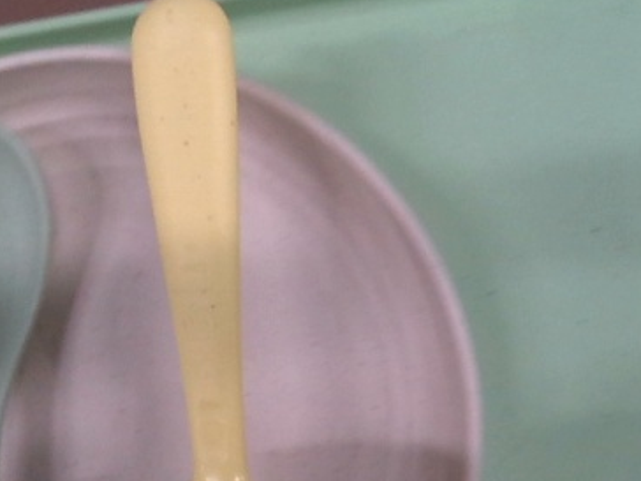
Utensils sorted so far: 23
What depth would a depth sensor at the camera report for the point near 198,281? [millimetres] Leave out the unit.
133
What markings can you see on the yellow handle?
Small dark specks
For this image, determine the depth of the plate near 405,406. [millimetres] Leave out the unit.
195
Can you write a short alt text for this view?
A close-up of pastel-coloured tableware, with a yellow handle lying across a pink dish on a green surface.
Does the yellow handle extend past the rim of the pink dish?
Yes, its rounded end reaches beyond the rim.
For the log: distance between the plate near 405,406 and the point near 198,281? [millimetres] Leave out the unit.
88
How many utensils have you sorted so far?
I have sorted 23 utensils so far.
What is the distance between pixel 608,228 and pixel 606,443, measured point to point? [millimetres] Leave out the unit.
62
